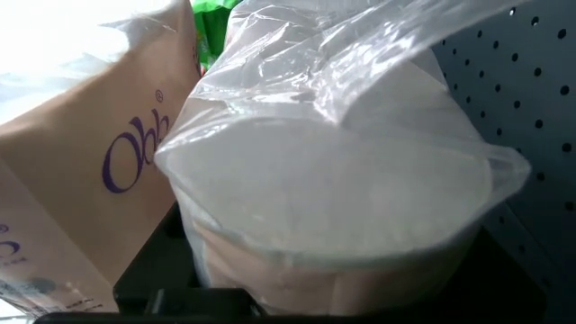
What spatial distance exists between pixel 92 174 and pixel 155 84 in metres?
0.045

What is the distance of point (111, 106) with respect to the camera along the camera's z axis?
3.66 inches

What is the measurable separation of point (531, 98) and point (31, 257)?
11.63 inches

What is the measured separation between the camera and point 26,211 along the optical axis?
8.1cm

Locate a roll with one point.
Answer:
(333, 198)

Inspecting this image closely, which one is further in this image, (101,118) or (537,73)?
(537,73)

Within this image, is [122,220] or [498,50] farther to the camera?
[498,50]

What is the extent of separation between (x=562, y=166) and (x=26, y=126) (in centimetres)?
27.0

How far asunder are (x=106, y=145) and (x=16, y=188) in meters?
0.025

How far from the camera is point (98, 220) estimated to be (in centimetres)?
9.7

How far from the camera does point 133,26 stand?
113 mm

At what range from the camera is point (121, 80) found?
0.098m

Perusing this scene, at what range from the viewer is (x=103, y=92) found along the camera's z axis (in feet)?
0.296

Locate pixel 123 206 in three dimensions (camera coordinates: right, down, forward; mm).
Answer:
(-60, 16, 104)

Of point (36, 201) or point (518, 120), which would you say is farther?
point (518, 120)

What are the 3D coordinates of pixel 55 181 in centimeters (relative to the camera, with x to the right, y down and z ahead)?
(-6.7, 0.6, 8.2)

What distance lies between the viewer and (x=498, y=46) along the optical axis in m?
0.240

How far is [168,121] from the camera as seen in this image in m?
0.128
